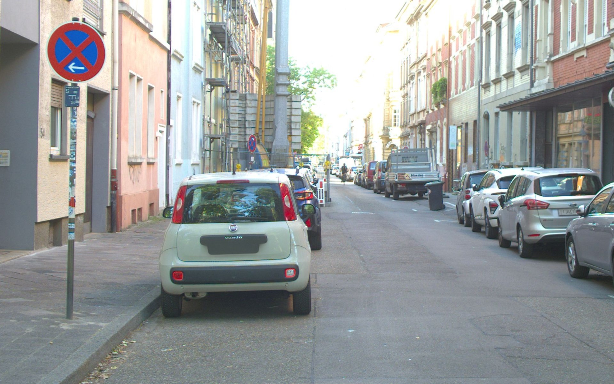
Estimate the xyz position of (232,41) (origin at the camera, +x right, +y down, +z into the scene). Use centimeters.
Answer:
(-299, -599, 4497)

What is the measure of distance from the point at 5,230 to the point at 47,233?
8.43 ft

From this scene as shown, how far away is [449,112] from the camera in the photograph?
66.8 metres

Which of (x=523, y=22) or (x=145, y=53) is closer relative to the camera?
(x=145, y=53)

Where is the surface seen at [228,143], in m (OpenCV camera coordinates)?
(-3.44, -1.99, 49.33)

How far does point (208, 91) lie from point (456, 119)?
26402 mm

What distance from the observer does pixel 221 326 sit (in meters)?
11.2

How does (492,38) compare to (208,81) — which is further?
(492,38)

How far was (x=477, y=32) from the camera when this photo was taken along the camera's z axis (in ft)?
182

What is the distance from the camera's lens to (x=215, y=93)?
130 ft

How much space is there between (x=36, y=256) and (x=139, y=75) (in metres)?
8.77

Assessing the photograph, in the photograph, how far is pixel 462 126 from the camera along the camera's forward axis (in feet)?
184

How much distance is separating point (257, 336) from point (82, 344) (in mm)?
1857

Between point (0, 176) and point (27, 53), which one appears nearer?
point (0, 176)

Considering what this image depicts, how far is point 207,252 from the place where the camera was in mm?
11314

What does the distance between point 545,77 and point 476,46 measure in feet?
59.3

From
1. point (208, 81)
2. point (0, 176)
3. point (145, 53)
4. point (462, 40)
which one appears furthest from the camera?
point (462, 40)

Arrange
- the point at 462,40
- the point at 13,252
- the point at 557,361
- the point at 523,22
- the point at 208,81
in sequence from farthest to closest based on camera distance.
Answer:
the point at 462,40 > the point at 523,22 > the point at 208,81 > the point at 13,252 > the point at 557,361

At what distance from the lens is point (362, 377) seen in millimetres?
8359

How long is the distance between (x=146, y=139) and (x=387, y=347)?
1707 cm

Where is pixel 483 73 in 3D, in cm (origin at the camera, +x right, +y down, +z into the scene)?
(858, -547, 5265)

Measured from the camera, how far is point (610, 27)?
3002 cm

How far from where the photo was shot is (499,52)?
161ft
